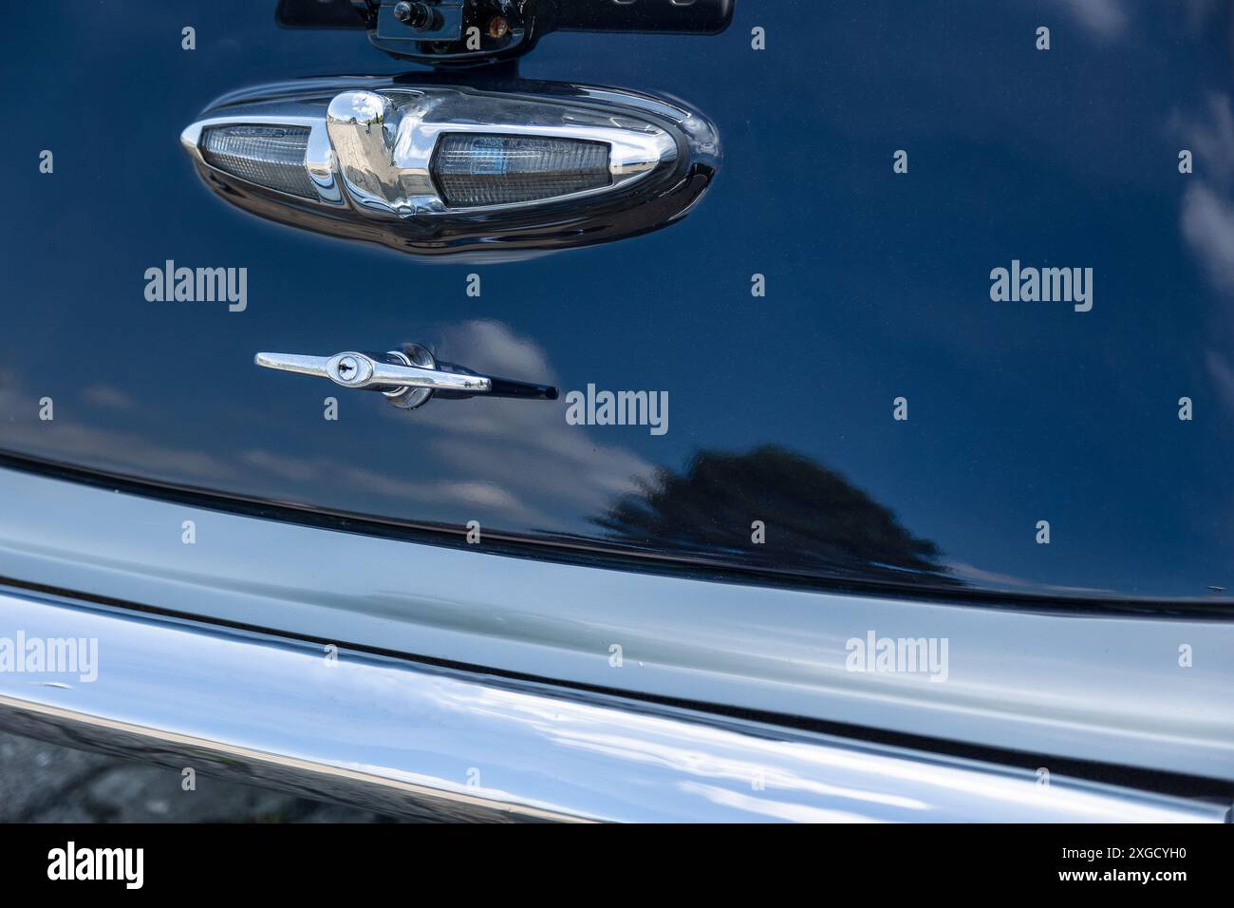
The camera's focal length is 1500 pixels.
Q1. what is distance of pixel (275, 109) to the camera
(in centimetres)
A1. 63.7 cm

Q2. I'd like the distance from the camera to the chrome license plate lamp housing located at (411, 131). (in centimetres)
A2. 60.5 cm

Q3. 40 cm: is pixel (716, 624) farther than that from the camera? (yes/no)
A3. yes

